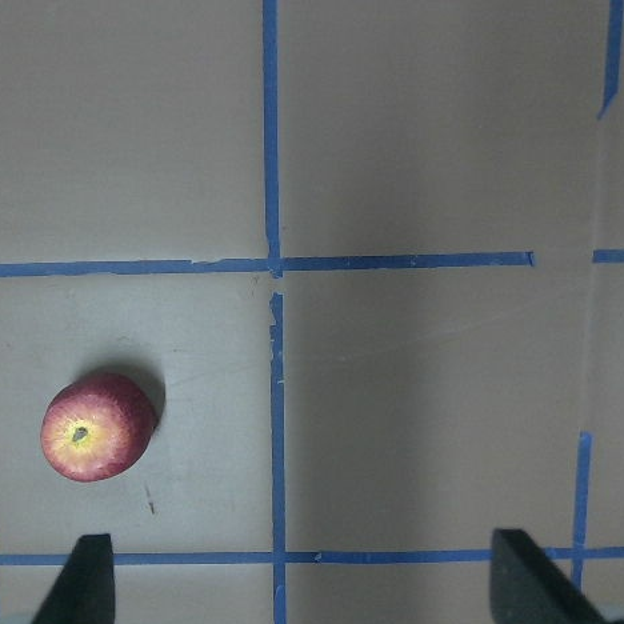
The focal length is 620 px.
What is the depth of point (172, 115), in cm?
45.3
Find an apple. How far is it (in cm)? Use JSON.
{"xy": [100, 423], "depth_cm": 42.7}
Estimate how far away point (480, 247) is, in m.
0.461
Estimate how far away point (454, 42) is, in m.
0.439
